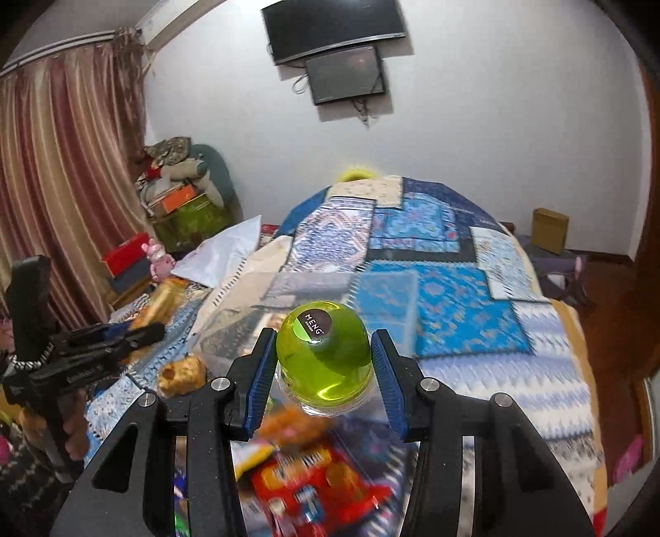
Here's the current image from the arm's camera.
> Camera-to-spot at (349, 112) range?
117.5cm
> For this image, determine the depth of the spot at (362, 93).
102.2cm
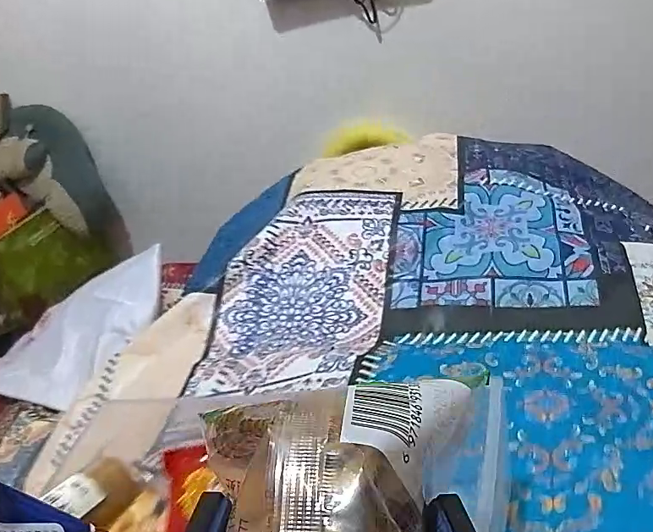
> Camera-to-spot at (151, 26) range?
137.7cm
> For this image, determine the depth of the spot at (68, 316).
98.4cm
